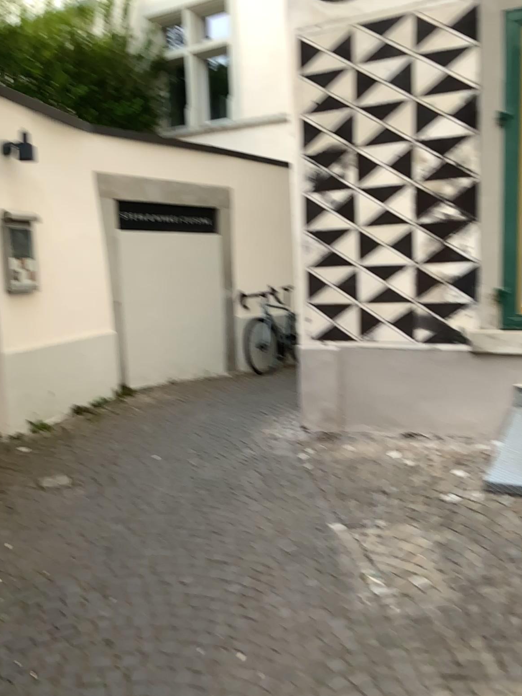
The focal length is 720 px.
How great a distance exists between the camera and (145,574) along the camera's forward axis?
3.19m

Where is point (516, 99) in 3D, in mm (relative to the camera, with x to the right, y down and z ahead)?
(1549, -1506, 4353)

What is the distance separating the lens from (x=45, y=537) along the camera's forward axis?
11.8ft

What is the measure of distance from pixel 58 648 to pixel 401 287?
3233 millimetres

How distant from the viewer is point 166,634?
106 inches

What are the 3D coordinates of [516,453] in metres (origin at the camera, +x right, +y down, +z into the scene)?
(1.47, 0.61, 4.08)

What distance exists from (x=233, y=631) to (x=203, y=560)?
2.07 feet

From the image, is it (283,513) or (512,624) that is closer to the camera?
(512,624)

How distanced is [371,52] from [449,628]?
3.77 meters

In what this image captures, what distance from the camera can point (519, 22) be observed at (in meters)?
4.31

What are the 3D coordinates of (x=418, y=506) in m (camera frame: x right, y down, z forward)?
(0.86, 0.87, 3.87)

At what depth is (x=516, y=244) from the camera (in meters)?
4.45

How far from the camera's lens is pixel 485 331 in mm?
4618

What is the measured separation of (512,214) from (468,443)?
149cm

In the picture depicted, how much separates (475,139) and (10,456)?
3681 mm

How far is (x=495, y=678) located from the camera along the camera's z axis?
239cm

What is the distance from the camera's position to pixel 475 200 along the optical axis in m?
4.55

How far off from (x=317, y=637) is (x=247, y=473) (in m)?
1.91

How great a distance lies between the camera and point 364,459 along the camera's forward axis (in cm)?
470
